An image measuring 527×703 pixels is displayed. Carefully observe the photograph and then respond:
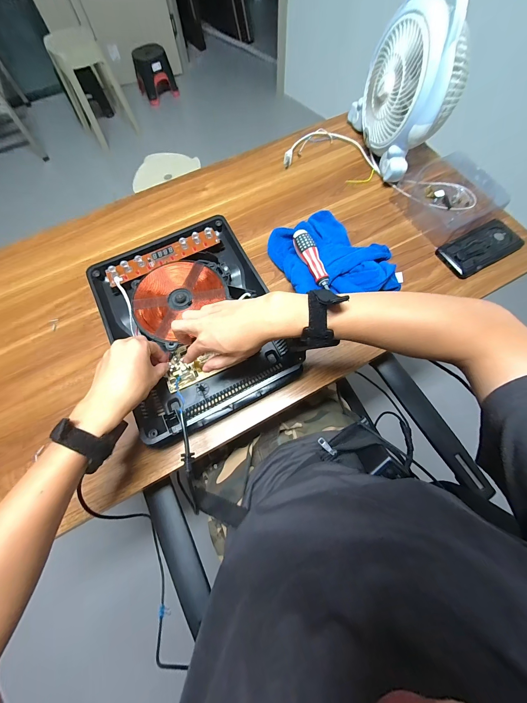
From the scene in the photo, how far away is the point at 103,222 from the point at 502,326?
726 mm

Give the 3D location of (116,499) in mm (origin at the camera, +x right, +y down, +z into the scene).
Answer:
(-221, 223, 403)

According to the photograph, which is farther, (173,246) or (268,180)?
(268,180)

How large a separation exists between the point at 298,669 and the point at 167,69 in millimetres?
3007

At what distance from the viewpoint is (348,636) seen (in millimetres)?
202

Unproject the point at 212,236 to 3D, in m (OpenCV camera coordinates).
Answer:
(-0.097, -0.216, 0.503)

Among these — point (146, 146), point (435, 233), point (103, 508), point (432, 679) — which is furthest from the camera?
point (146, 146)

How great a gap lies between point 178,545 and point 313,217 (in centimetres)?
67.8

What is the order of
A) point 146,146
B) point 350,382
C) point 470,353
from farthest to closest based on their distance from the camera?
point 146,146 → point 350,382 → point 470,353

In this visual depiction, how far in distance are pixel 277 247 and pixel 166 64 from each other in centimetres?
247.4

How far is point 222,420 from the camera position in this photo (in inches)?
17.53

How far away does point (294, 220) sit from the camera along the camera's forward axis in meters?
0.580

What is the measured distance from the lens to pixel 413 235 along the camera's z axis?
0.568 metres

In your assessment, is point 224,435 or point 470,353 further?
point 224,435

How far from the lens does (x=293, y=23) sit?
178.4 centimetres

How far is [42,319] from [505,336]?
714 millimetres

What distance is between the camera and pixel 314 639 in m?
0.206

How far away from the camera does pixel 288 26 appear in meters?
1.819

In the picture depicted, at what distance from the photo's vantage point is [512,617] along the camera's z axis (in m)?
0.168

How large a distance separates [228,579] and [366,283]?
19.80 inches

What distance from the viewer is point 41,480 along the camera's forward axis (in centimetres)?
25.2

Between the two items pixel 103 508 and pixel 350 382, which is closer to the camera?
pixel 103 508

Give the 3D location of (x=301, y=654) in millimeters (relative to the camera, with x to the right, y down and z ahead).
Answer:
(28, 226, 200)
